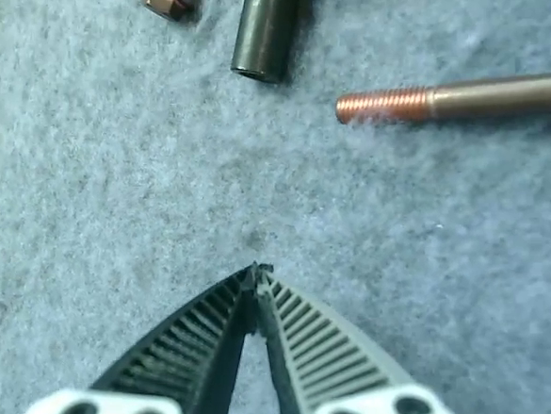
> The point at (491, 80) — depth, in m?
0.108
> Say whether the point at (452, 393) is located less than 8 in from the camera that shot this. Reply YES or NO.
YES.
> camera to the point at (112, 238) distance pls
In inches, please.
7.1
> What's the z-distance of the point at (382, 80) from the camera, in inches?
5.0
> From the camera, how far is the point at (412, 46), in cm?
12.2
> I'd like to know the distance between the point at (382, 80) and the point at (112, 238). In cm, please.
12.5
